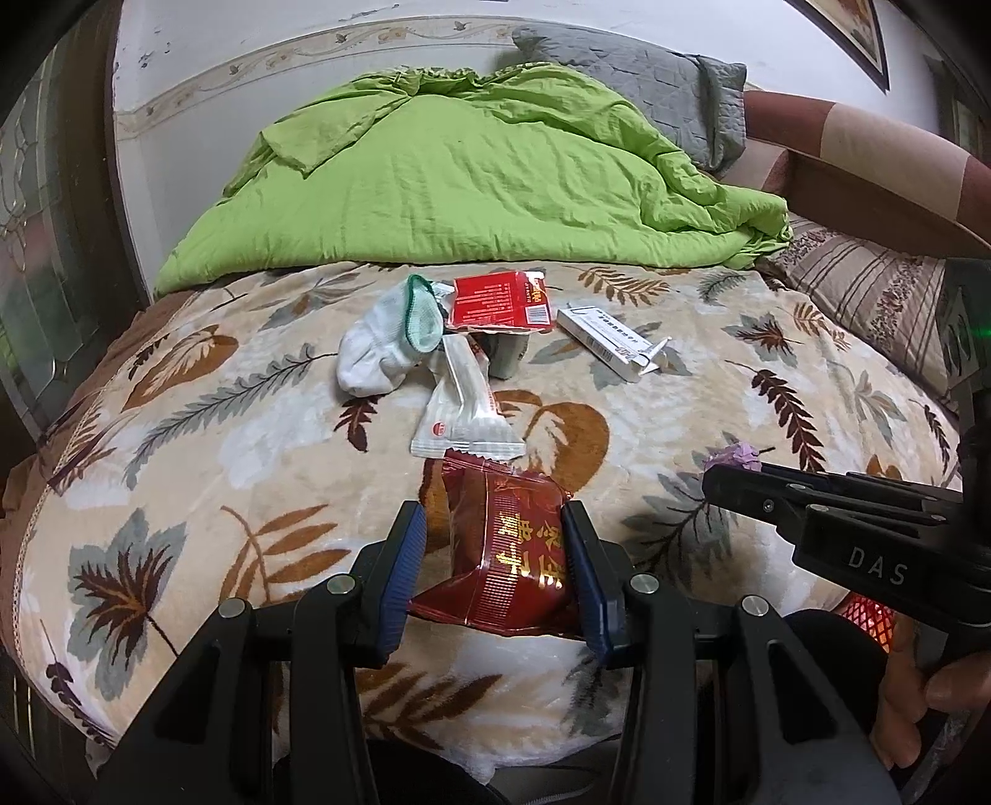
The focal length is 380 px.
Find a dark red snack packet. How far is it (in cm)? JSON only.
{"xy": [505, 552], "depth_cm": 9.2}
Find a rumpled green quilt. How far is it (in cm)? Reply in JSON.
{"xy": [471, 174], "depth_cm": 57.2}
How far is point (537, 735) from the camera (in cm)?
13.4
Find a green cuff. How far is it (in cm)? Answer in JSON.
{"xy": [422, 315], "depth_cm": 27.7}
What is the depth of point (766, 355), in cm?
36.9
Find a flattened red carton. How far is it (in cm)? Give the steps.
Pixel: (499, 301)
Edges: (452, 302), (549, 302)
Span in pixels = 549 − 452 = 97 px
Real span ≈ 8.2 cm
Depth = focal length × real span ÷ span in pixels = 380 × 8.2 ÷ 97 = 32.1 cm
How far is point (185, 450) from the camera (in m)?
0.233
